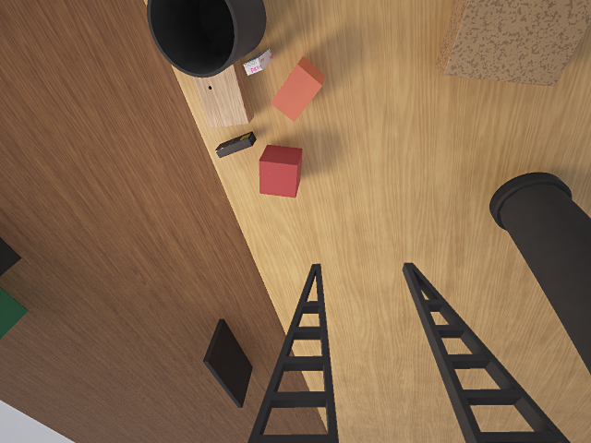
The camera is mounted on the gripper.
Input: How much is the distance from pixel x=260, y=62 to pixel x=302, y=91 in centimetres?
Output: 5.2 centimetres
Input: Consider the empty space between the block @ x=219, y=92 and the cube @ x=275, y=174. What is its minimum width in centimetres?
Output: 4.2 centimetres
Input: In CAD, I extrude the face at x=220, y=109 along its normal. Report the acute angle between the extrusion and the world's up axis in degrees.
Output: 0°
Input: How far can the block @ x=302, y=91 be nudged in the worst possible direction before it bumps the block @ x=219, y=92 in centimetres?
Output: 3.9 centimetres
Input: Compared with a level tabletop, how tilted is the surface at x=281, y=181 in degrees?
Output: 0°
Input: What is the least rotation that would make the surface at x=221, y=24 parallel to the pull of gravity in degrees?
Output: 90°
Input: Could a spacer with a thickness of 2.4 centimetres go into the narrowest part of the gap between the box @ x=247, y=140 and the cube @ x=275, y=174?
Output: No
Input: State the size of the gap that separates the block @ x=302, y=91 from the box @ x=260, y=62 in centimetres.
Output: 2.5 centimetres
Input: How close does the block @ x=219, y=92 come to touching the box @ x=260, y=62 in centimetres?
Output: 2.2 centimetres
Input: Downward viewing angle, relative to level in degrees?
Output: 51°
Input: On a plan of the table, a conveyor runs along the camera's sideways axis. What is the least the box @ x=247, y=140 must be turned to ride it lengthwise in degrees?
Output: 24°
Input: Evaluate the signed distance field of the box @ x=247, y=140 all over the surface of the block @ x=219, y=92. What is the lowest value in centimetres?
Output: 1.9 centimetres
